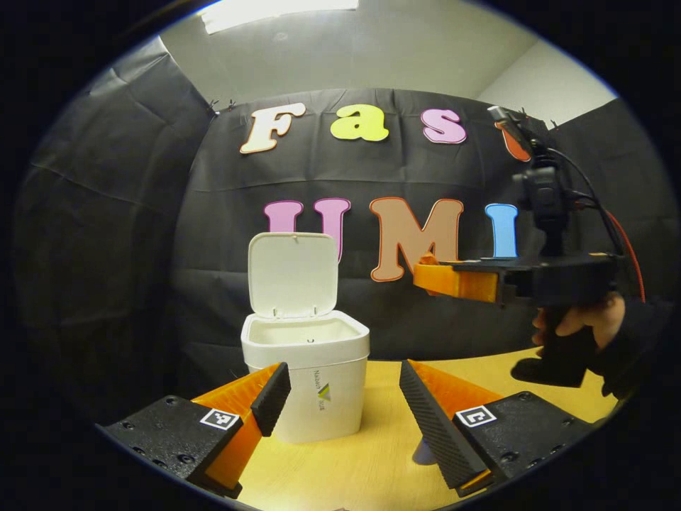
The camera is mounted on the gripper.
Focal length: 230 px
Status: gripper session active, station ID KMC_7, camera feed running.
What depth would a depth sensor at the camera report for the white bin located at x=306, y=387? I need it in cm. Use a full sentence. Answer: The estimated depth of the white bin located at x=306, y=387 from the camera is 27.6 centimetres.
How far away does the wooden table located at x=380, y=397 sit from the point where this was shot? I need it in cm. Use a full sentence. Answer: The wooden table located at x=380, y=397 has a depth from the camera of 47.4 centimetres.
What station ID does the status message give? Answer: The station ID is KMC_7.
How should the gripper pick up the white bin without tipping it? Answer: Grip the body of the bin firmly, keep it level, and avoid pulling on its hinged lid.
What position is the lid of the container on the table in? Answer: Open, standing up
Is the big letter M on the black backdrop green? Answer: No, it's brown.
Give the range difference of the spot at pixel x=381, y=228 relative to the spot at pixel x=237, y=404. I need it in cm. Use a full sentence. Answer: The additional distance from the camera to the spot at pixel x=381, y=228, beyond the spot at pixel x=237, y=404, is 61.5 centimetres.
